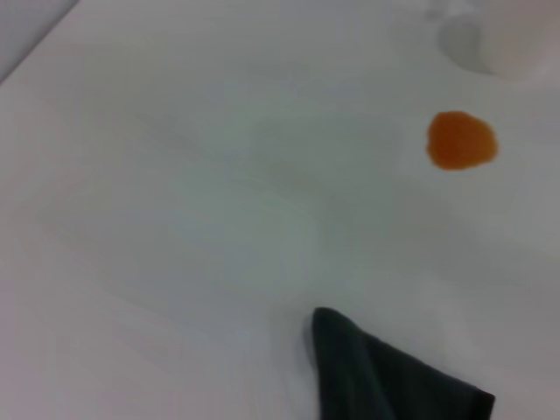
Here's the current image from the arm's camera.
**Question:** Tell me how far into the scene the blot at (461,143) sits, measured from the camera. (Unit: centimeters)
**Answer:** 38.1 cm

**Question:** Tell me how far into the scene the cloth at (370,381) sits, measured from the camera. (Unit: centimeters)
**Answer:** 29.2 cm

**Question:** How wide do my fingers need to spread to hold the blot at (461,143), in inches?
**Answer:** 1.9 in

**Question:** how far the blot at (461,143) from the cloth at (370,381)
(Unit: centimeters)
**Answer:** 18.5 cm

